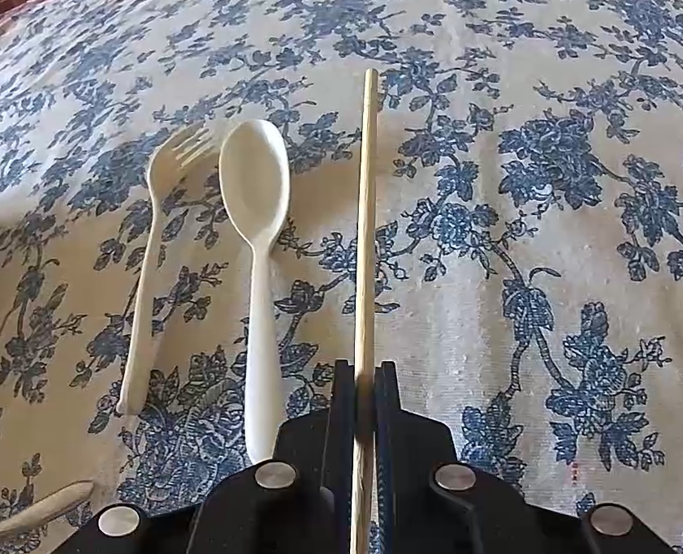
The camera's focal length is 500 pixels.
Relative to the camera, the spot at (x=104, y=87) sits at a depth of 33.3 centimeters.
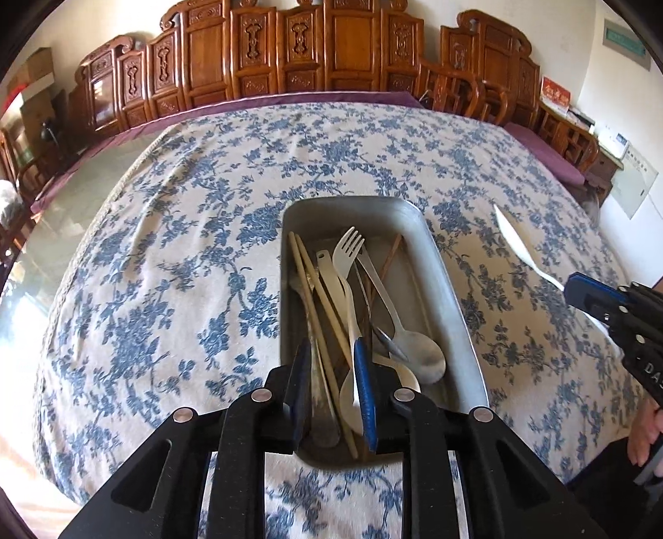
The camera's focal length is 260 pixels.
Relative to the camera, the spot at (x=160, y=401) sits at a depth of 16.1 centimeters.
